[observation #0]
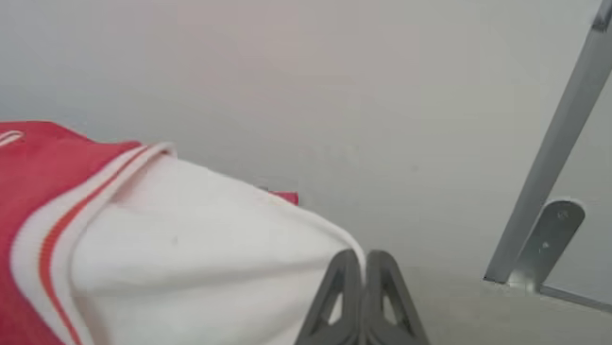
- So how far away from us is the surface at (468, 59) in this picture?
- 374 millimetres
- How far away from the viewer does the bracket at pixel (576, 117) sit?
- 407 millimetres
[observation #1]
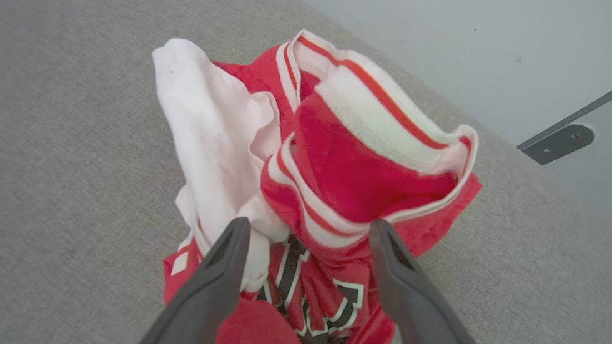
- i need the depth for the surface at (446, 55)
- 432 millimetres
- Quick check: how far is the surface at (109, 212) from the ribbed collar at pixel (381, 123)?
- 169 millimetres
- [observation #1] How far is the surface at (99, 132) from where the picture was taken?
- 199 millimetres
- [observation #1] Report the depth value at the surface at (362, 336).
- 156 millimetres
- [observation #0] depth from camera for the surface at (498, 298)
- 292 millimetres
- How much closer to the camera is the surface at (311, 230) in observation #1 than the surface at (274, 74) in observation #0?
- 312 millimetres
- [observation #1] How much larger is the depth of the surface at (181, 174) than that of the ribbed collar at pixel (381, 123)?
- 90 millimetres
